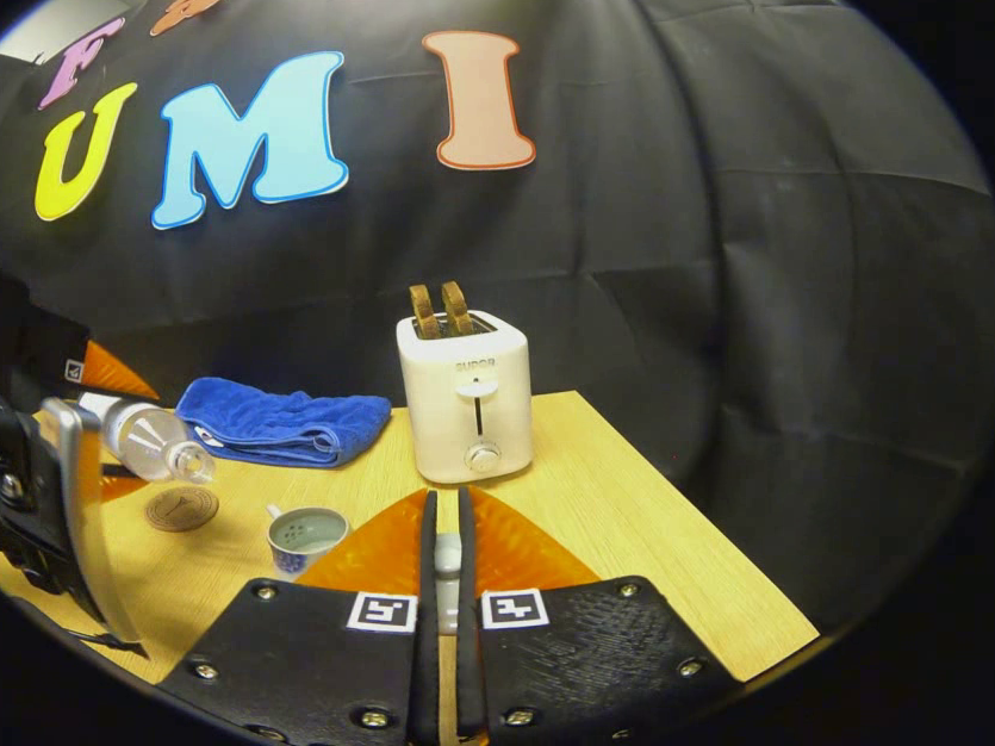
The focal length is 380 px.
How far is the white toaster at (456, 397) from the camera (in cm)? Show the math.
True size: about 11.5 cm
Edges: (407, 403), (529, 389)
Size in pixels = sqrt((529 - 407)^2 + (403 - 389)^2) = 123 px
Depth = focal length * true size / size in pixels = 380 * 11.5 / 123 = 35.5 cm
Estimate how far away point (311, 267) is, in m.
0.529
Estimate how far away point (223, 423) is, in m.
0.472
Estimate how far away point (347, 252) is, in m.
0.530
